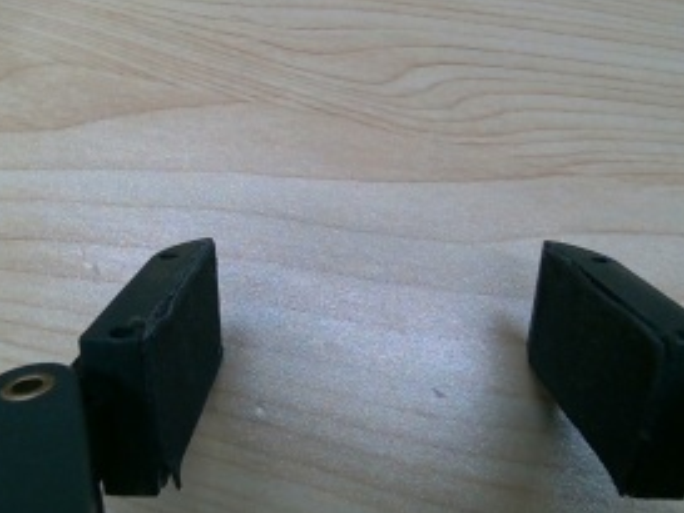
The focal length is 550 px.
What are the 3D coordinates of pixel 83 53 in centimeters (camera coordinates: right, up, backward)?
(-7.0, 5.5, -14.6)

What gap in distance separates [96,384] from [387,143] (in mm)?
92

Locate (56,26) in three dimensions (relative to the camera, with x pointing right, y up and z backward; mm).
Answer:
(-80, 65, -151)

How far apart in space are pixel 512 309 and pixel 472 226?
0.068ft

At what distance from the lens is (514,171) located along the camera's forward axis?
0.129 meters

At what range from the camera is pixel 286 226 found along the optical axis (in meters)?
0.120

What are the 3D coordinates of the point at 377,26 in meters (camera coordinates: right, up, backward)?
(0.010, 0.065, -0.153)

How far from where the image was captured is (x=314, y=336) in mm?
107

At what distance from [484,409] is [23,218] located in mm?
105

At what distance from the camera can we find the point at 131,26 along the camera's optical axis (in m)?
0.152

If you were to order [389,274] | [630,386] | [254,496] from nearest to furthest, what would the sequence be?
[630,386] < [254,496] < [389,274]

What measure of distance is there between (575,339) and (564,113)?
3.04 inches

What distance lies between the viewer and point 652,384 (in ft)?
0.210

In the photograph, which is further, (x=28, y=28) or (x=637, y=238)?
(x=28, y=28)

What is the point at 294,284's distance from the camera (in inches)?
4.45

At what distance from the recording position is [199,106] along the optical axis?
13.7cm

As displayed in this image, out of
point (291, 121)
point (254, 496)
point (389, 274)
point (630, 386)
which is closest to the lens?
point (630, 386)

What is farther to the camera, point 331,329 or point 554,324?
point 331,329

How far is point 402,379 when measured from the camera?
10.3cm

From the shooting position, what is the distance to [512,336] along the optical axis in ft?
0.355

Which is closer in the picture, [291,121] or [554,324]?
[554,324]

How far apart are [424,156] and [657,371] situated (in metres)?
0.078

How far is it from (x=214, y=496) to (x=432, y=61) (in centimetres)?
11.7
